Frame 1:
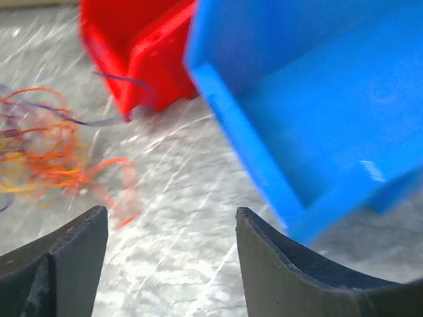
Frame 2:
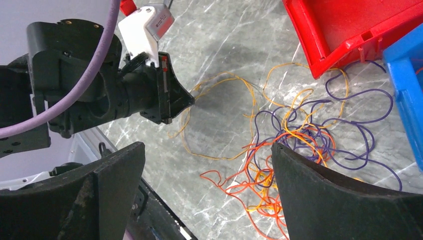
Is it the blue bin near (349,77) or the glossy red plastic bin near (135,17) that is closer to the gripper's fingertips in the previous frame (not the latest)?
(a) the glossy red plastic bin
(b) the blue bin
b
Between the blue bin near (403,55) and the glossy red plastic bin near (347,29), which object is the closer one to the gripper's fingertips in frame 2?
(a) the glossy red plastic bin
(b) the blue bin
b
